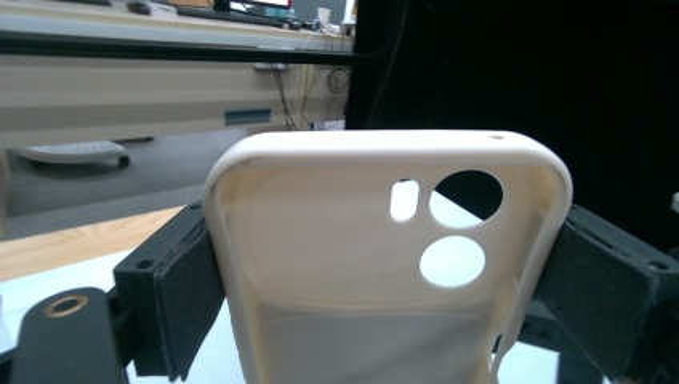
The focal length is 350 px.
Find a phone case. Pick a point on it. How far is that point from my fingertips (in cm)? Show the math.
Where the fingertips would meet: pixel (372, 211), depth ~ 11.2 cm
Phone case: pixel (349, 316), depth ~ 9.1 cm
Forward = object depth - fingertip depth = 9.1 - 11.2 = -2.1 cm
Right of the fingertips ~ -0.8 cm
Down from the fingertips ~ 2.6 cm
Distance = sqrt(forward**2 + right**2 + down**2) = sqrt((-2.1)**2 + (-0.8)**2 + 2.6**2) = 3.4 cm
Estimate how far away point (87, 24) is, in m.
1.058
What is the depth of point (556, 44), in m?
1.099
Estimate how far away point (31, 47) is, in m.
0.782
